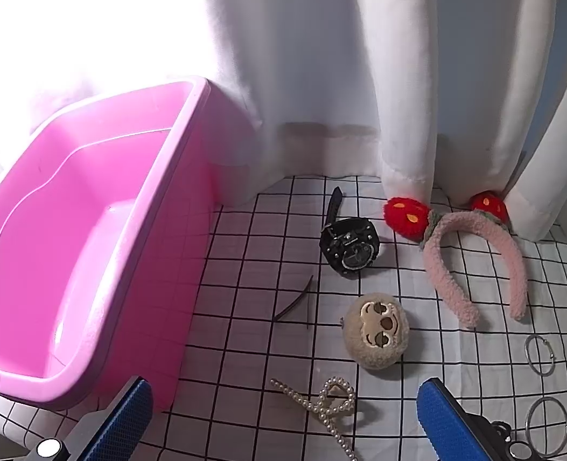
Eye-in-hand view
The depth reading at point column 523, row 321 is 32cm.
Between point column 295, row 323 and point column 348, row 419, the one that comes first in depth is point column 348, row 419.
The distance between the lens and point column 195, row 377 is 31cm.
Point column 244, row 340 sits 34cm from the camera.
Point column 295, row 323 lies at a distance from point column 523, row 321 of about 29cm.
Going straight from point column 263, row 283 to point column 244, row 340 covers 7cm.
